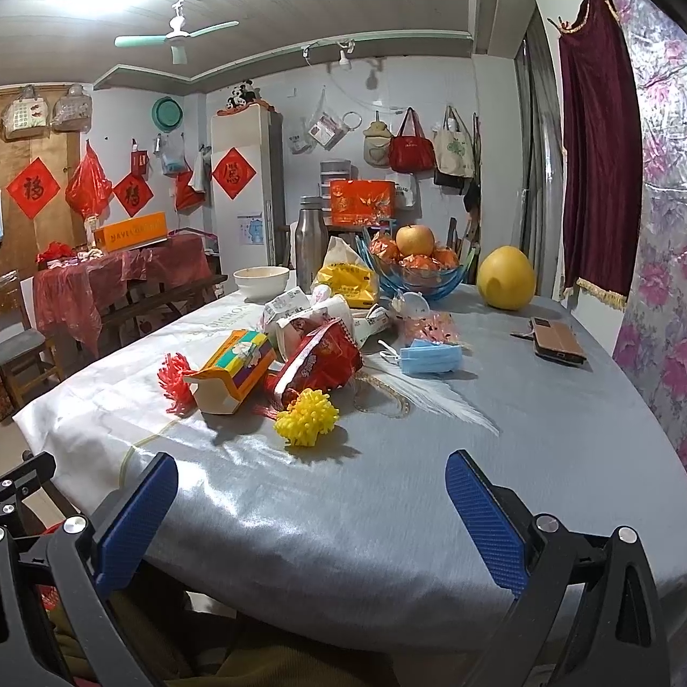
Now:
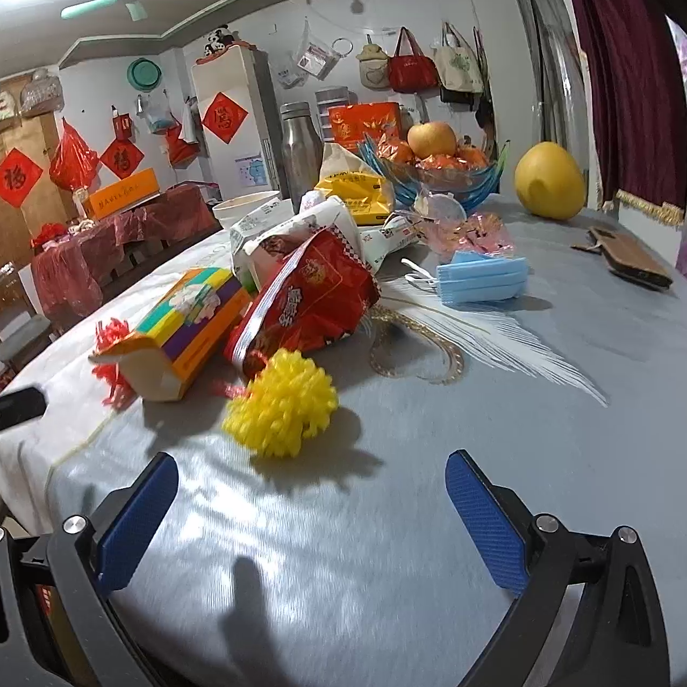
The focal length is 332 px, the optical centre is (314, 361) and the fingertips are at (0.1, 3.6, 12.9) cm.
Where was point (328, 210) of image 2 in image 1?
[336, 305]
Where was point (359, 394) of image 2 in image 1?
[346, 420]
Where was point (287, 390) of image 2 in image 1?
[315, 408]
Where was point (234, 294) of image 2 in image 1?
[268, 352]
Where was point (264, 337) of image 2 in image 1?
[293, 381]
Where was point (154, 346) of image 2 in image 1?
[228, 377]
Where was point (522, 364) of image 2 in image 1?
[446, 410]
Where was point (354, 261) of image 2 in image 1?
[350, 342]
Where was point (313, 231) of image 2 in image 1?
[326, 319]
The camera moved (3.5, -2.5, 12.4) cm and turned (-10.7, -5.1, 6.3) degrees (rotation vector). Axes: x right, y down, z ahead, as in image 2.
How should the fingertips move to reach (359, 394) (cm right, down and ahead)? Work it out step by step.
In image 1: (346, 420)
Lens distortion: small
Corrected for the turn = (346, 420) rotated by (10.7, 5.1, -6.3) degrees = (378, 352)
Parallax in y = 352 - 394 = -42 px
Pixels from centre = 352 - 361 = -9 px
Depth = (focal length * move down - pixels from centre * move ahead) / parallax = (332 * (-2.5) - (-9) * 12.4) / (-42) = (-830 - (-111.6)) / (-42) = -718.4 / (-42) = 17.1 cm
Right of the camera = (x - centre x) * depth / focal length = (359 - 314) * 17.1 / 332 = 2.3 cm
Down from the camera = (y - centre y) * depth / focal length = (394 - 361) * 17.1 / 332 = 1.7 cm
From the fingertips = (right, down, depth) - fingertips = (2.3, 1.7, 17.1) - (0.1, 3.6, 12.9) = (2.2, -1.9, 4.2) cm
Is that point where the fingertips would close? no
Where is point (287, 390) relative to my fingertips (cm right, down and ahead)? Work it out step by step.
In image 1: (315, 408)
Lens distortion: small
Corrected for the turn = (315, 408) rotated by (10.7, 5.1, -6.3) degrees = (346, 344)
Parallax in x = 346 - 287 = 59 px
Pixels from centre = 346 - 314 = 32 px
Depth = (focal length * move right - pixels from centre * move ahead) / parallax = (332 * 3.5 - 32 * 12.4) / 59 = (1162 - 396.8) / 59 = 765.2 / 59 = 13.0 cm
Right of the camera = (x - centre x) * depth / focal length = (287 - 314) * 13.0 / 332 = -1.1 cm
Down from the camera = (y - centre y) * depth / focal length = (390 - 361) * 13.0 / 332 = 1.1 cm
From the fingertips = (right, down, depth) - fingertips = (-1.1, 1.1, 13.0) - (0.1, 3.6, 12.9) = (-1.2, -2.5, 0.1) cm
Is that point where the fingertips would close? no
